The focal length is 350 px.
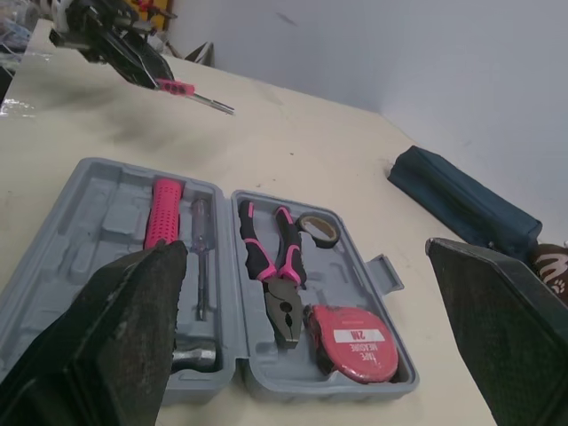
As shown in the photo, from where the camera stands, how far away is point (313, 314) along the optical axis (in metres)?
0.246

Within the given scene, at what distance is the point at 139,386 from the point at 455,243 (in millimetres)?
81

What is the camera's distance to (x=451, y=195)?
0.518 metres

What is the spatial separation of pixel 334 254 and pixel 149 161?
207 mm

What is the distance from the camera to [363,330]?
242 millimetres

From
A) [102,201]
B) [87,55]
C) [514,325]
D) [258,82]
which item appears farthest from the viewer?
[258,82]

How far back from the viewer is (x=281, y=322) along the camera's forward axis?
230mm

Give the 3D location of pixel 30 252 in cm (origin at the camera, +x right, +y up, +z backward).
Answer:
(-14.7, -2.3, -20.1)

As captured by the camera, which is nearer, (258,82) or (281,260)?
(281,260)

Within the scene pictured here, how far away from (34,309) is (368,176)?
1.574 feet

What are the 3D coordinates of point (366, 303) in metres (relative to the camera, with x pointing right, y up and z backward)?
(0.067, -0.074, -0.284)

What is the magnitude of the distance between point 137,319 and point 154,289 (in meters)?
0.011

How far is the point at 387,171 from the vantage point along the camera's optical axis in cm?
61.4

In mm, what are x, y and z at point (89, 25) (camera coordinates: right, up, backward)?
(-179, 172, -319)

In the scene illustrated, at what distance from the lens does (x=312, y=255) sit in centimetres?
31.2

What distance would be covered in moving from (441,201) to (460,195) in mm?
29

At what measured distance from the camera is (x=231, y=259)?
0.257m

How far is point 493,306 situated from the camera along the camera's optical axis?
0.070 m

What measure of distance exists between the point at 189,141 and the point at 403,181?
0.343 meters

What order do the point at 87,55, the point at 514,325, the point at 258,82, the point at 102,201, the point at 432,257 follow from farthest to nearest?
1. the point at 258,82
2. the point at 87,55
3. the point at 102,201
4. the point at 432,257
5. the point at 514,325

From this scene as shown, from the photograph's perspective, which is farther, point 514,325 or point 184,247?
point 184,247

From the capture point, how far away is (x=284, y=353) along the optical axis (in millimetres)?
222

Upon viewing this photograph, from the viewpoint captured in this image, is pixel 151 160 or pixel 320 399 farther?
pixel 151 160
